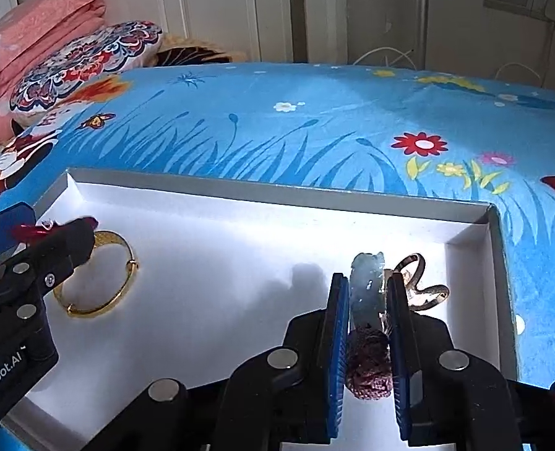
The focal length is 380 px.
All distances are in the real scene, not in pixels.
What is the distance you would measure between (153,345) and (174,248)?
6.2cm

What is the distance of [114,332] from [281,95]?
0.853 ft

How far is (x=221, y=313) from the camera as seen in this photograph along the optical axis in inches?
7.55

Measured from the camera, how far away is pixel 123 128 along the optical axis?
36.2cm

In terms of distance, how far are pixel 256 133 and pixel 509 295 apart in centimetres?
23.9

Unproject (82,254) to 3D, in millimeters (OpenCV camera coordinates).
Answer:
(-90, 14, 158)

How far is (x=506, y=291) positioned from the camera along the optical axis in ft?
0.456

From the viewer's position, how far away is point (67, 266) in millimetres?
147

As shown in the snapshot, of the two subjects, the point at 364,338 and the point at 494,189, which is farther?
the point at 494,189

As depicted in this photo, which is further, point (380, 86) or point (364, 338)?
point (380, 86)

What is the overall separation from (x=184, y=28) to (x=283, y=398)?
1.022 m

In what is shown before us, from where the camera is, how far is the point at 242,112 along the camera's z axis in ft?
1.130

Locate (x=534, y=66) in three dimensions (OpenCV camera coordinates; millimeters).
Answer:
(451, -287, 527)

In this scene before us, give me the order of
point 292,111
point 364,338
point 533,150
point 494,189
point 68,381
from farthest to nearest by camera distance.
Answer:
1. point 292,111
2. point 533,150
3. point 494,189
4. point 68,381
5. point 364,338

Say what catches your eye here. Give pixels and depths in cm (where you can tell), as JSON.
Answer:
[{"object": "gold ring ornament", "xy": [425, 286]}, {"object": "maroon knot", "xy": [369, 366], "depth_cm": 10.3}]

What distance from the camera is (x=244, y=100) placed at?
1.174ft

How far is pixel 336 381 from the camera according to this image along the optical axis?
72 mm

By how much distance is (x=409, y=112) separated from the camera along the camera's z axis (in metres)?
0.306
